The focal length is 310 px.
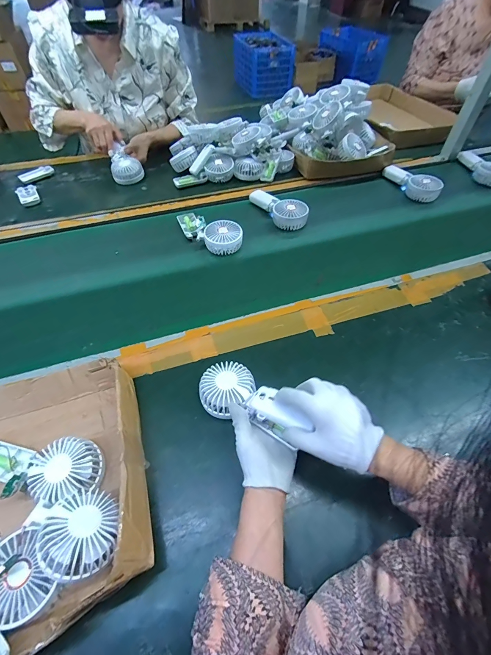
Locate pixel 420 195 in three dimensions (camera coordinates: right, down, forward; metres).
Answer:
(0.479, -0.360, 0.855)

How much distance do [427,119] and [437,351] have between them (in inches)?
46.46

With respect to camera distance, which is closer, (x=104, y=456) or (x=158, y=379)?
(x=104, y=456)

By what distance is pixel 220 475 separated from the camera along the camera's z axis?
44.9 centimetres

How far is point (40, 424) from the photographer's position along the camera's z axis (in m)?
0.488

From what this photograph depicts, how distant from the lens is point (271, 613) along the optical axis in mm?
321

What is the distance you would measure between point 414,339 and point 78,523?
1.920 ft

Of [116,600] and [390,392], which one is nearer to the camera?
[116,600]

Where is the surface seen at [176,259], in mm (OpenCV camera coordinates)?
(-162, -159, 737)

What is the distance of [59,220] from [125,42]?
0.521m

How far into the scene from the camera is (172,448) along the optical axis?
0.472 metres

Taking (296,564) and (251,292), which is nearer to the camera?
(296,564)

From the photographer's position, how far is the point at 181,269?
0.729 meters

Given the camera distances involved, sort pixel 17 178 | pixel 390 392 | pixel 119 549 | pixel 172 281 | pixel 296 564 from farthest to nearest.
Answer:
pixel 17 178 > pixel 172 281 > pixel 390 392 > pixel 296 564 > pixel 119 549

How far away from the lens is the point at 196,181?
2.965 ft

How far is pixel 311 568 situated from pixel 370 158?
0.974 m

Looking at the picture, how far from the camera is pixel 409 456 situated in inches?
14.60

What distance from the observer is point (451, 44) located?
1.198 m

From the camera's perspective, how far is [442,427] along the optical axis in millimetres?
486

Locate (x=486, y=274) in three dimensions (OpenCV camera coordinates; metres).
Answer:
(0.529, -0.115, 0.683)

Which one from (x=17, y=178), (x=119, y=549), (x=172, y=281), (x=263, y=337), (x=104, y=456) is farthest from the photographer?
(x=17, y=178)

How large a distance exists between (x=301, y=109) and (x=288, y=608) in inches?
44.26

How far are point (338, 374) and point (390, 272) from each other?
33.1cm
